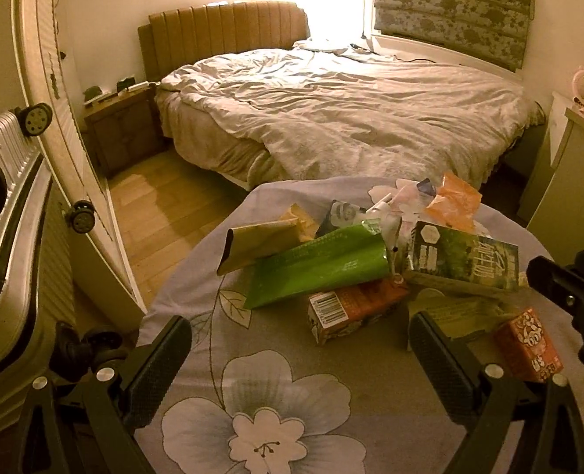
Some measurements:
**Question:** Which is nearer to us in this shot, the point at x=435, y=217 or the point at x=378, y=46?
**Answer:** the point at x=435, y=217

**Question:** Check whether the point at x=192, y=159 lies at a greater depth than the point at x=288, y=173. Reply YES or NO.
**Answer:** YES

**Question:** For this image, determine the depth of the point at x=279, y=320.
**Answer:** 243 mm

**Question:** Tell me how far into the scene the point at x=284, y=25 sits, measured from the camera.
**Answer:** 1985 mm

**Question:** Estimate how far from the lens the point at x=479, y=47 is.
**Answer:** 1121 mm

